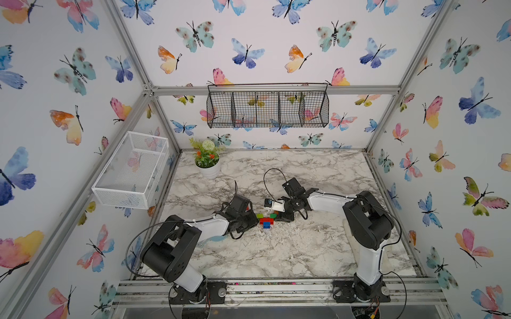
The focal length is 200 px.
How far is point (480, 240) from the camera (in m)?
0.64
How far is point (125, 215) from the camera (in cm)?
82.7
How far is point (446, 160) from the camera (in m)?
0.73
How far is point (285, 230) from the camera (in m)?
0.91
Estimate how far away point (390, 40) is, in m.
0.81
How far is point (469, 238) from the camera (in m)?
0.65
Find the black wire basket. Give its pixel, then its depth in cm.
(270, 104), 99.0 cm
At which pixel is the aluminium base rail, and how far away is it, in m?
(408, 291), 0.770 m
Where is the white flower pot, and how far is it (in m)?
(210, 172), 1.046 m
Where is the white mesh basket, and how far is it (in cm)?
(134, 171), 88.4 cm
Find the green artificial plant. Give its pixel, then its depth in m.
(206, 155), 0.988 m
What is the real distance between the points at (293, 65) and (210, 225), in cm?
75.4
